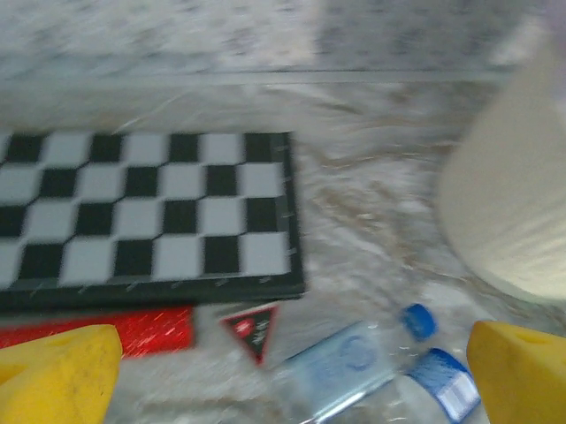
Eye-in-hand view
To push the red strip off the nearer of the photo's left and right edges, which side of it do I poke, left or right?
right
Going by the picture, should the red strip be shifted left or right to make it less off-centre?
right
